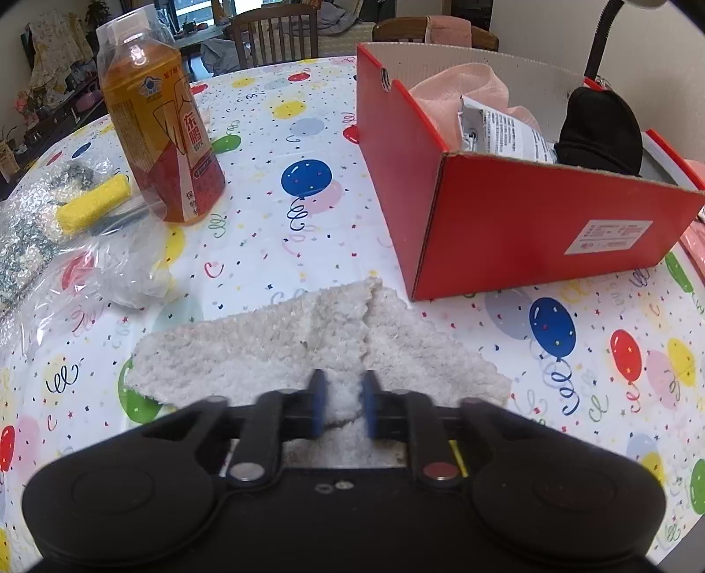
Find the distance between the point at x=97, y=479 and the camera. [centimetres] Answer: 4.6
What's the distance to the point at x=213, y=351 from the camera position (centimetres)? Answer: 16.5
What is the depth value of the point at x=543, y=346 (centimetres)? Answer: 17.9
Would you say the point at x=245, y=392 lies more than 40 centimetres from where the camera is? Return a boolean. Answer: false
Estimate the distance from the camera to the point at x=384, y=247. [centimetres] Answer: 22.3
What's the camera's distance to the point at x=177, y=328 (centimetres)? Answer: 17.1
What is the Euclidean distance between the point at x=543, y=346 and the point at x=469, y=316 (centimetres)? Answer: 5.4
